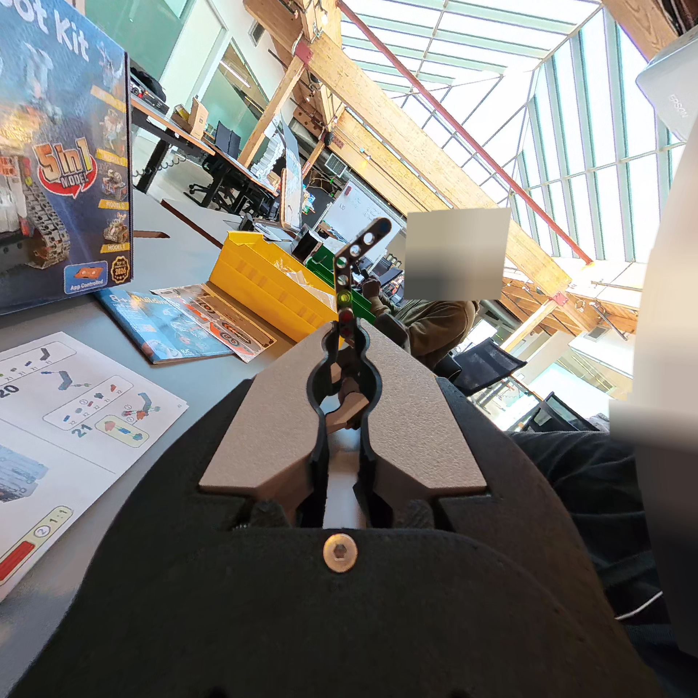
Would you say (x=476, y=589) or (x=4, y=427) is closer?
(x=476, y=589)

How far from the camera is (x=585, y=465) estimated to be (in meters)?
0.386

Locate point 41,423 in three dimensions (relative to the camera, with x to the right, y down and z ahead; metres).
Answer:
(-0.208, 0.050, 0.199)

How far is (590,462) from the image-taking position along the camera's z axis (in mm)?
384

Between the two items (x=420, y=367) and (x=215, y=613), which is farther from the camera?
(x=420, y=367)

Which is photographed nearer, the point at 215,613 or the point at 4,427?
the point at 215,613

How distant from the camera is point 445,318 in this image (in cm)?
119.5

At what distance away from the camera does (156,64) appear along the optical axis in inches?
176.97

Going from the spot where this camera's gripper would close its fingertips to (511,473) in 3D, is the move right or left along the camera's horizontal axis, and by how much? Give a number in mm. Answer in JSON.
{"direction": "right", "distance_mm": 38}

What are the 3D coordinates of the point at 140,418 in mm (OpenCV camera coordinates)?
(-178, 59, 250)

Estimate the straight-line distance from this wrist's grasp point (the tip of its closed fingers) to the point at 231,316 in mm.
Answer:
399

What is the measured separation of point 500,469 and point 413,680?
0.042 metres

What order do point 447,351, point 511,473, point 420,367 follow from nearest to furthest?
point 511,473 → point 420,367 → point 447,351

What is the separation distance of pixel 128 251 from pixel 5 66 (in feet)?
0.548

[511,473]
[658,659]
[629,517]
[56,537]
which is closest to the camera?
[511,473]

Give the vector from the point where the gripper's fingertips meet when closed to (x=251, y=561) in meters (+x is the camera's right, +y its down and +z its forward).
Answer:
(-0.016, 0.050, -0.104)

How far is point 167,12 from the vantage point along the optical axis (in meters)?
4.204

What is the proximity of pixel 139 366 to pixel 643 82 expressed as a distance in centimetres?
274.9

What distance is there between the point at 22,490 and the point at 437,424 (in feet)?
0.753

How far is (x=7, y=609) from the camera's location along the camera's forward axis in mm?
135

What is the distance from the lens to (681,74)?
1523 mm

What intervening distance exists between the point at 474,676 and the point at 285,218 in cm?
140.9

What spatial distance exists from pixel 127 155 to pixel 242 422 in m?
0.369

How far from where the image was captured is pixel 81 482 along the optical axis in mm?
184

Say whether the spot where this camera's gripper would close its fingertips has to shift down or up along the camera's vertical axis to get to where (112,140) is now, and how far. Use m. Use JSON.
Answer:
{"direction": "up", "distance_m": 0.185}

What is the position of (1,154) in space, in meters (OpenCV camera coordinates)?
(-0.229, -0.129, 0.193)

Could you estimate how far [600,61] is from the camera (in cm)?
424.7
